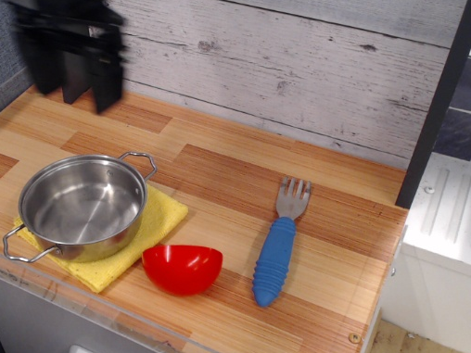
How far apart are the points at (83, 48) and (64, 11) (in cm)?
2.7
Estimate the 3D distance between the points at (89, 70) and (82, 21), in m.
0.031
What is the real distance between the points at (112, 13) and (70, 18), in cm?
2.7
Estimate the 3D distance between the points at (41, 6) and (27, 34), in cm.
3.1
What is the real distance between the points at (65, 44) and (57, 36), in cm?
0.8
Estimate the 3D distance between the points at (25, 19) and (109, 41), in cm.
7.5
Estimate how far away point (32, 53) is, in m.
0.396
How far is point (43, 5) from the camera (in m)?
0.360
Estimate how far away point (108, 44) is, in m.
0.356
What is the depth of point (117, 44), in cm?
35.4
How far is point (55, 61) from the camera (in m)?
0.416
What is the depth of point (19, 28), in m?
0.388
